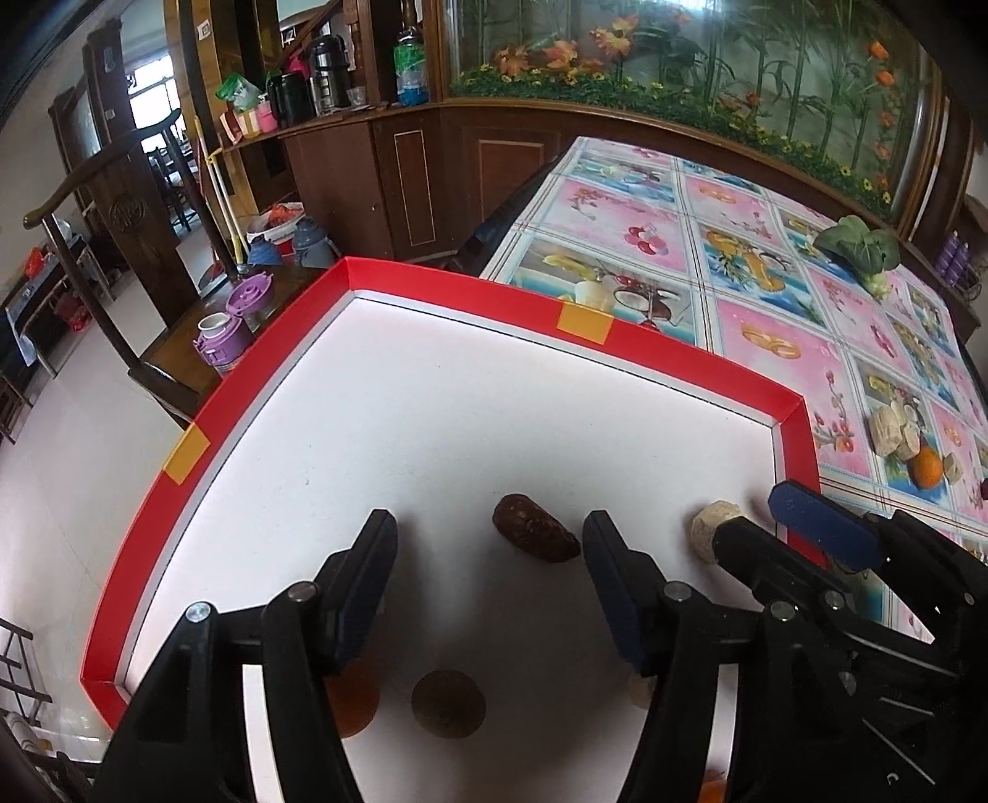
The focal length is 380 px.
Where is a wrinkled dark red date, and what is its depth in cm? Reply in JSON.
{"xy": [535, 536], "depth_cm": 11.9}
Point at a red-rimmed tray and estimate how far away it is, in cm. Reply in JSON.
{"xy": [643, 341], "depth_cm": 16.5}
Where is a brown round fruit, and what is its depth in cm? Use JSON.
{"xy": [448, 703], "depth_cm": 8.5}
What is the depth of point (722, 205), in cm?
35.1
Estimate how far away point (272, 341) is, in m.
0.155
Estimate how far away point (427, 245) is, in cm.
139.7
